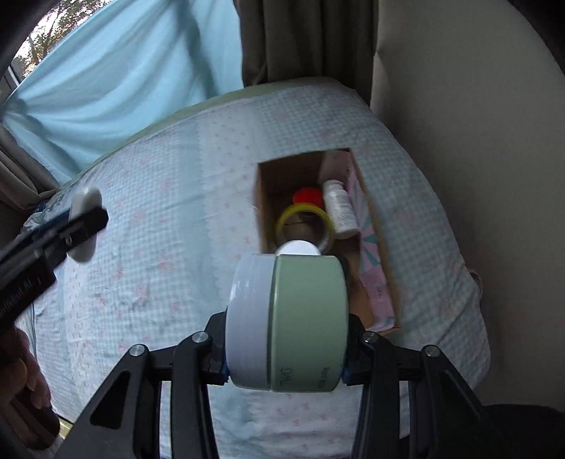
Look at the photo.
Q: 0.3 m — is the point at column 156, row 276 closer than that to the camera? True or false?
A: false
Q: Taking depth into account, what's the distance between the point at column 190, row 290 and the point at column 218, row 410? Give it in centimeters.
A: About 24.7 cm, straight-line.
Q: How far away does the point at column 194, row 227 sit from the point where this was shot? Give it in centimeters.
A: The depth is 44.3 cm.
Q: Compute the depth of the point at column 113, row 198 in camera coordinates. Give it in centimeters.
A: Somewhere near 51.0 cm.
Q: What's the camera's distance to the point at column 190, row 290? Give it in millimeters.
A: Around 399 mm.
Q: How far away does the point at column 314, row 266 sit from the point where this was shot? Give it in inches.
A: Approximately 3.1 in.
